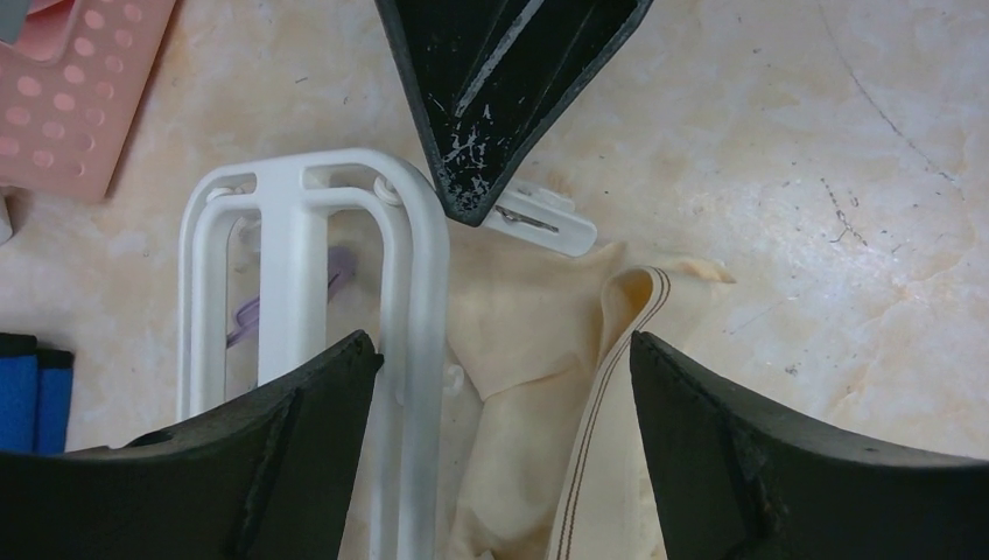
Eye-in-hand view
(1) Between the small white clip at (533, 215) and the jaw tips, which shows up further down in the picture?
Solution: The jaw tips.
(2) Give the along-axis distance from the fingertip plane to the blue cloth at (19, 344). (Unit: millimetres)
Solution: 57 mm.
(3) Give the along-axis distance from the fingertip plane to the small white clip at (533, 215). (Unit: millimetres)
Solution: 43 mm.
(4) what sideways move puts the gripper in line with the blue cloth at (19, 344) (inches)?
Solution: Left by 9.7 in.
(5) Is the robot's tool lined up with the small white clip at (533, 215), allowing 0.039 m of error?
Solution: Yep.
